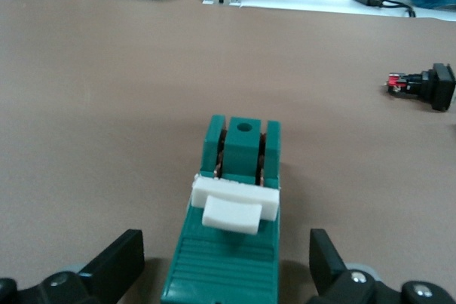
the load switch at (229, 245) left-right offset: right 0.5 cm
